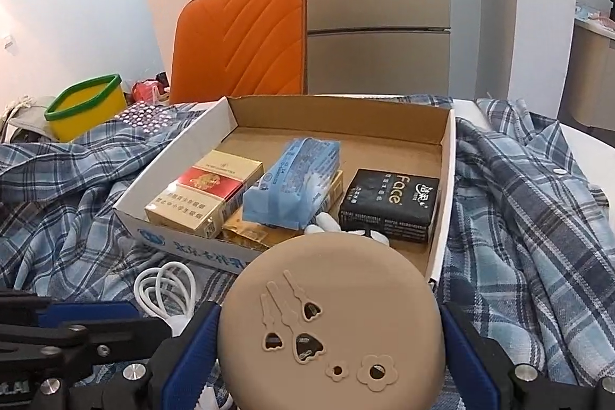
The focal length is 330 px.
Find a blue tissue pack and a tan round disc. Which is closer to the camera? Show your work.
Blue tissue pack: at (290, 193), depth ~ 19.0 cm
Tan round disc: at (331, 350), depth ~ 9.8 cm
Compare the depths: 9.8 < 19.0
Answer: tan round disc
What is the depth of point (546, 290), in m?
0.162
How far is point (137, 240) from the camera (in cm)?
23.9
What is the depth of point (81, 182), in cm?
27.6
